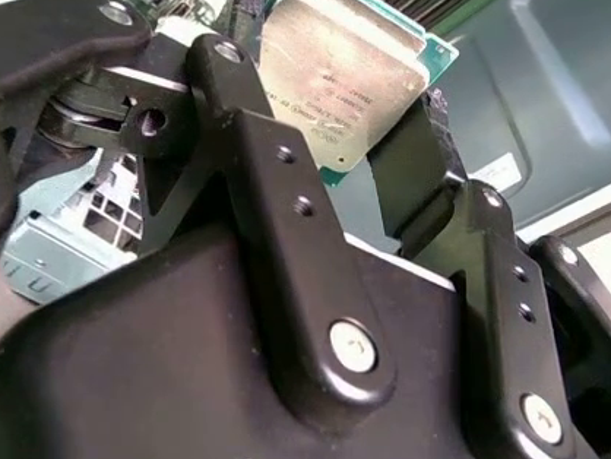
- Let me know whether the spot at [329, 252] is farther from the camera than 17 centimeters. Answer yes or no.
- no
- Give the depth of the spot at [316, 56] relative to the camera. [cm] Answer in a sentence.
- Measured from the camera, the spot at [316, 56] is 14 centimeters away.
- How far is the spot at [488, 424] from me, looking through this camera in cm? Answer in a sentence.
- The spot at [488, 424] has a depth from the camera of 7 centimeters.
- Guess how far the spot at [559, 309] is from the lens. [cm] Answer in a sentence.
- The distance between the camera and the spot at [559, 309] comes out to 12 centimeters.
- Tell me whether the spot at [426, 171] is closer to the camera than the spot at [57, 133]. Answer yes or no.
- no
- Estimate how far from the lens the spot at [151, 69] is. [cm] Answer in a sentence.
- The spot at [151, 69] sits 11 centimeters from the camera.
